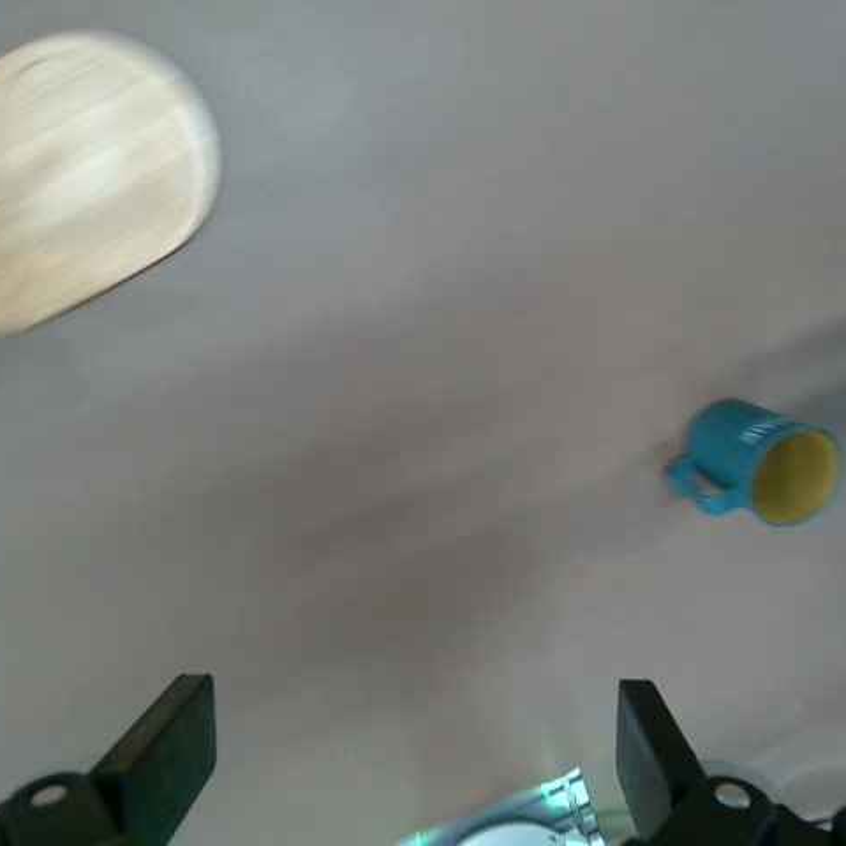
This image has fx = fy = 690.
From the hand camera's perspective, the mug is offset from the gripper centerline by 9 millimeters up.
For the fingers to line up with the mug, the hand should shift 216 millimeters right.
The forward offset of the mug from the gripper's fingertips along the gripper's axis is 359 millimeters.
